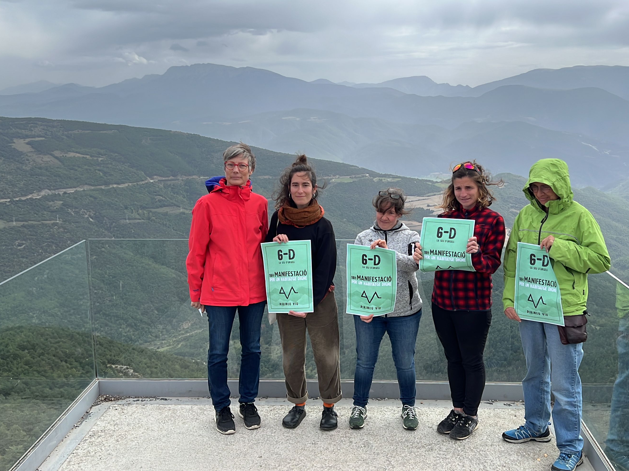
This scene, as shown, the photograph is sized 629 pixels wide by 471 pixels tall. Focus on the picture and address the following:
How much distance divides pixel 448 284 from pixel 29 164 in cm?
7454

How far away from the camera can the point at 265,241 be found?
3195mm

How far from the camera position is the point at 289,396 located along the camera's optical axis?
11.1 feet

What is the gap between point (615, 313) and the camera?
2763 mm

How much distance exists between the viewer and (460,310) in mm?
2874

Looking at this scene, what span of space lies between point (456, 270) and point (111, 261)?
8.20 feet

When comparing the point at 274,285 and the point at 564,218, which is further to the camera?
the point at 274,285

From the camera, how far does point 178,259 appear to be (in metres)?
3.83

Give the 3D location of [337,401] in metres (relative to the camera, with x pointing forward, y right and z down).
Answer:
(3.30, 0.15, 1.05)

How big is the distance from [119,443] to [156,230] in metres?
52.0

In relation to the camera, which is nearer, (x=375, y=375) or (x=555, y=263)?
(x=555, y=263)

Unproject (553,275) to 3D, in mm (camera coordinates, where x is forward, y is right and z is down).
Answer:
(2687, 1263, 213)

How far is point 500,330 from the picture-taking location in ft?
11.7

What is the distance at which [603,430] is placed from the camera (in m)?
2.84

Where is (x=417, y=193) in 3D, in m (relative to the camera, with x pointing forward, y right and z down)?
(62.72, 12.56, -5.05)

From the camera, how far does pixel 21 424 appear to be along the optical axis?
3.05 meters

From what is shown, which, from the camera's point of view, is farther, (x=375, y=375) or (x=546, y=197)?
(x=375, y=375)

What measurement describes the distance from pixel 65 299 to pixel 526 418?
311 centimetres

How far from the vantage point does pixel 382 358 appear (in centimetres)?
364

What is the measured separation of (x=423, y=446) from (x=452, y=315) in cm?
83

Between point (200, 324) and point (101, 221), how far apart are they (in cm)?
5612
